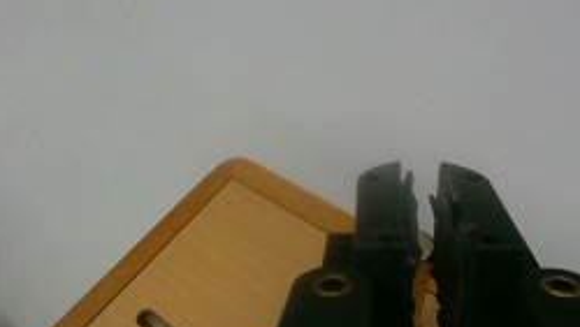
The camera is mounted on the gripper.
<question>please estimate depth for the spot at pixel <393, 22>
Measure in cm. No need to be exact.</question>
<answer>25</answer>
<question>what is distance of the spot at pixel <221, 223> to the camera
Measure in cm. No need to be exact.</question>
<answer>19</answer>
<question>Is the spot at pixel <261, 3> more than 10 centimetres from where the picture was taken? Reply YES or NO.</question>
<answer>YES</answer>
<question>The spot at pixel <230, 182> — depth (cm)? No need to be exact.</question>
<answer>20</answer>
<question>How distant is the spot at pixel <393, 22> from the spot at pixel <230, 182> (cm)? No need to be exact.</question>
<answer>12</answer>
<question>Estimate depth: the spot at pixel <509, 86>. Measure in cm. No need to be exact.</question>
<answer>20</answer>
